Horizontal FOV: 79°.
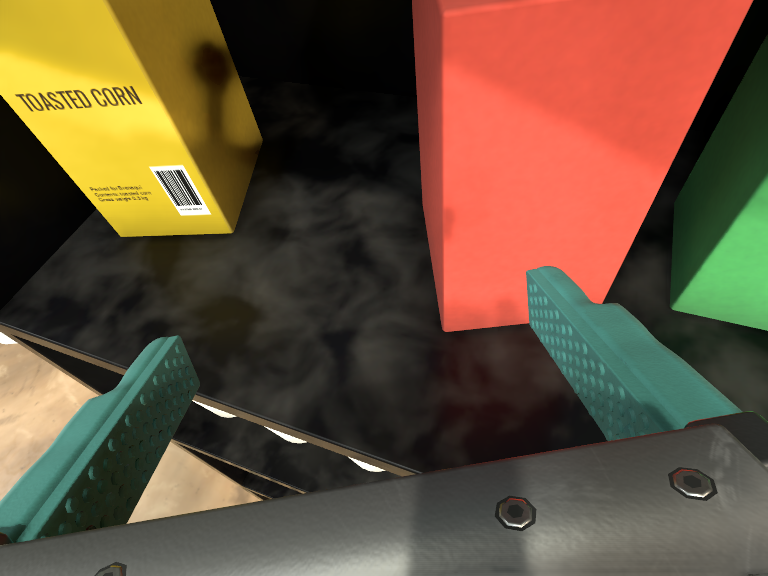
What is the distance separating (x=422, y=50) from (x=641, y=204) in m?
0.126

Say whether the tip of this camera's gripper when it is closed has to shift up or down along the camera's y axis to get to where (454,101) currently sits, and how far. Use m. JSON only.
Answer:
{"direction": "up", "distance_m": 0.081}

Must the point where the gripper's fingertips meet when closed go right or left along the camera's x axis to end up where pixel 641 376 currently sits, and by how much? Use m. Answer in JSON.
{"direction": "right", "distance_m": 0.059}

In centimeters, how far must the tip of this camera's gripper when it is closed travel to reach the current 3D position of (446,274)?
11.3

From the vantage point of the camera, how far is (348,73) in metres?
0.468

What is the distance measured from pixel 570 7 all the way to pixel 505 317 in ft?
0.603

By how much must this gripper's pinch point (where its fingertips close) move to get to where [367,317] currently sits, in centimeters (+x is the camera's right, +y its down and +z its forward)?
(-0.2, 0.7, 16.8)

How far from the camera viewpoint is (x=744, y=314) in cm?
27.8

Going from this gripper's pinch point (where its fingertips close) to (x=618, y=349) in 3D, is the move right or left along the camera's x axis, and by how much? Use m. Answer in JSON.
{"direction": "right", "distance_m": 0.059}

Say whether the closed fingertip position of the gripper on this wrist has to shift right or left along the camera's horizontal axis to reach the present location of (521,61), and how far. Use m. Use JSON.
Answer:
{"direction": "right", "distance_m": 0.055}

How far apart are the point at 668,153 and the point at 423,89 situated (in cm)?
11.8

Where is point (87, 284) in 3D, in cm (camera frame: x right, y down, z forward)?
(-23.1, -0.3, 36.5)

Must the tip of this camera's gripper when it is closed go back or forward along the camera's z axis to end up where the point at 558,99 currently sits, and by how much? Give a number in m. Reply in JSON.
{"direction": "forward", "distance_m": 0.019}

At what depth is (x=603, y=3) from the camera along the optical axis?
0.476 feet

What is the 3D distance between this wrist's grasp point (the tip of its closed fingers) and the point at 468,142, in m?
0.088

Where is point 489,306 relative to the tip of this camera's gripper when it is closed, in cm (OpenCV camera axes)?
(7.3, -0.2, 13.1)

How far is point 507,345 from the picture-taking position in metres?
0.297

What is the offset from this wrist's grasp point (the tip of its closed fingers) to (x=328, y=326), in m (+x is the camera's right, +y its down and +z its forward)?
(-0.029, 0.013, 0.167)

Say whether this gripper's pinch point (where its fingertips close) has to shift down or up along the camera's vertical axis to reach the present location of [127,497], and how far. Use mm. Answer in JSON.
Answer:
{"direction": "down", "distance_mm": 36}

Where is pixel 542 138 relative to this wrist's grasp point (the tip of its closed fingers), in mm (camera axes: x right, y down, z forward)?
(72, -72, 33)
